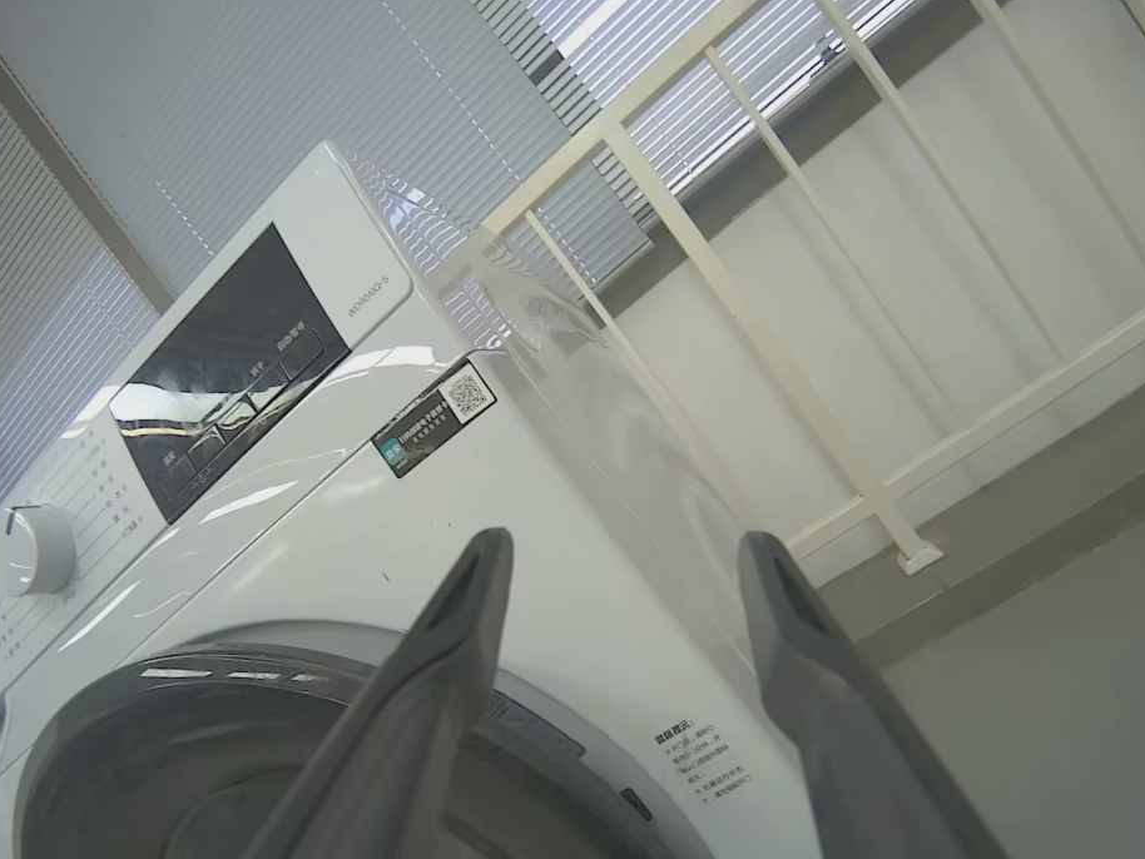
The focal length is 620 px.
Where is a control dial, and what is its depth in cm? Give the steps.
Pixel: (33, 537)
Edges: (35, 505), (35, 592)
Size in the image = 592 - 505 = 87 px
Physical size: about 4.8 cm
Distance from the camera = focal length * physical size / size in the image = 620 * 4.8 / 87 = 34.2 cm
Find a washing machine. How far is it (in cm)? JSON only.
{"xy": [372, 402], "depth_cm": 28.3}
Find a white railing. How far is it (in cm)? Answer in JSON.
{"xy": [1085, 358], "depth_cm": 100.2}
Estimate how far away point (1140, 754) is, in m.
0.646
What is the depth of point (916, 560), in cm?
111.3
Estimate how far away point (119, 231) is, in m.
1.094
